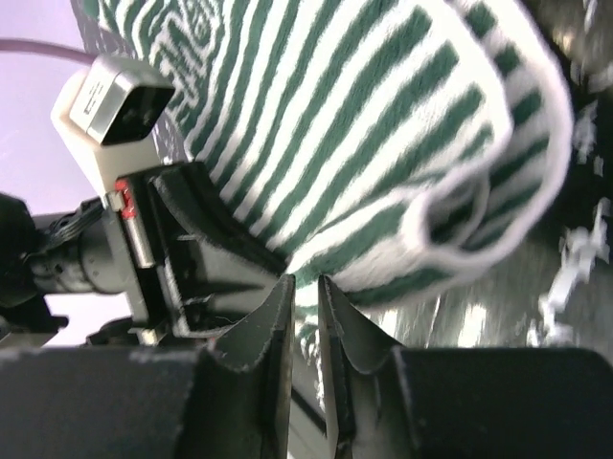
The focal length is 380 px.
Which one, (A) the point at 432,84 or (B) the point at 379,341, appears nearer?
(B) the point at 379,341

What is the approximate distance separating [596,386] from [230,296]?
0.205m

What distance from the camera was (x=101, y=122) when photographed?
19.5 cm

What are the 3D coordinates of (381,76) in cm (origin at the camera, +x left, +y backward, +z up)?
(-2.7, -14.1, 5.9)

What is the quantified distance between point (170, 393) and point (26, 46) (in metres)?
0.383

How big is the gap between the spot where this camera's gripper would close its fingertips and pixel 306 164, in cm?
6.5

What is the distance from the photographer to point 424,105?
5.26 inches

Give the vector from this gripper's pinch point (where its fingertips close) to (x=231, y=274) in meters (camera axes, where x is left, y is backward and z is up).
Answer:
(0.044, -0.068, -0.005)

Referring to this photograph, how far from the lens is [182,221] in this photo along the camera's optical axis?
0.674ft

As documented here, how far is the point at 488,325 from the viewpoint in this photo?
0.516 ft

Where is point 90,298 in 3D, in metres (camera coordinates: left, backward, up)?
(0.430, -0.728, -0.128)

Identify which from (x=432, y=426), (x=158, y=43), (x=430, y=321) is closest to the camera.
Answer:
(x=432, y=426)

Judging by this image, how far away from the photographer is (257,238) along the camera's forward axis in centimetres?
23.7

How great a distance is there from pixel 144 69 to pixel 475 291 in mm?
200

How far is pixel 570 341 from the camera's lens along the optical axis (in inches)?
5.18

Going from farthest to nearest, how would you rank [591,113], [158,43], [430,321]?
[158,43]
[430,321]
[591,113]

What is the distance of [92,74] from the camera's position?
18.8 centimetres

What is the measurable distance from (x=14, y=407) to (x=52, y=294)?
26.2cm

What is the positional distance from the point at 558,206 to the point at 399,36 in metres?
0.078

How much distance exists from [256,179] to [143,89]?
0.246 ft

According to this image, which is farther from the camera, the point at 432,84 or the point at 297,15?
the point at 297,15

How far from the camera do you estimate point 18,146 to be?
0.557 metres

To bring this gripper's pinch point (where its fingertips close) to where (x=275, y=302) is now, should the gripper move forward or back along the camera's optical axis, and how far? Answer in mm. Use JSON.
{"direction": "back", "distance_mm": 35}

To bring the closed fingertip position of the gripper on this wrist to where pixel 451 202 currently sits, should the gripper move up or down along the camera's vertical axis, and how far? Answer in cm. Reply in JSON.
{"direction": "up", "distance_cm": 3.1}

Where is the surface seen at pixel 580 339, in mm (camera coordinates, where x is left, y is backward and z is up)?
(-94, -129, -37)

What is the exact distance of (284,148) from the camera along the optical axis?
0.636 feet

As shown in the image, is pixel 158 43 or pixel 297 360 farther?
pixel 297 360
